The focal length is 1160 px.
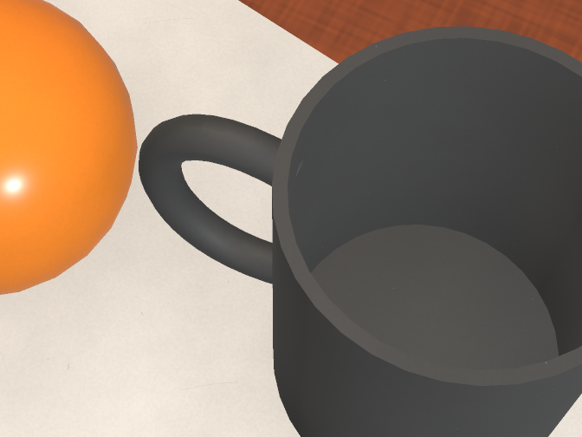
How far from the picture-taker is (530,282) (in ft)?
1.027

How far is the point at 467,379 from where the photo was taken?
0.208m

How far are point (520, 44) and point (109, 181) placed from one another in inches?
4.07

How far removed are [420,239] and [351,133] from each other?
66 mm

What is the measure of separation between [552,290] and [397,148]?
0.195ft

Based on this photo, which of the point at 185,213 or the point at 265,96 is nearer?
the point at 185,213

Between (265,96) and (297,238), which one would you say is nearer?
(297,238)

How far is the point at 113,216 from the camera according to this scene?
29.0cm

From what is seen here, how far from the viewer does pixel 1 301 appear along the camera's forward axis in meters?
0.313

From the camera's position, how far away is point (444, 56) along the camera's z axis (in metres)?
0.246

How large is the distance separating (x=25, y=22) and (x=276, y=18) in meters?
0.395

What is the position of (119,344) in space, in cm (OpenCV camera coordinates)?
(-4.5, 3.3, 30.8)

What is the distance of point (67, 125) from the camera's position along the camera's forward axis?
0.267 m

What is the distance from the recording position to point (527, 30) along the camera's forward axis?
0.656 metres

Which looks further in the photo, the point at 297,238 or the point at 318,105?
the point at 297,238

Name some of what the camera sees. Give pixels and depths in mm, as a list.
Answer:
- mug (438, 233): 319 mm

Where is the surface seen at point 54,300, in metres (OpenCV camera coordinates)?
(-0.064, 0.022, 0.313)

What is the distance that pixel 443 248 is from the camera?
0.317m
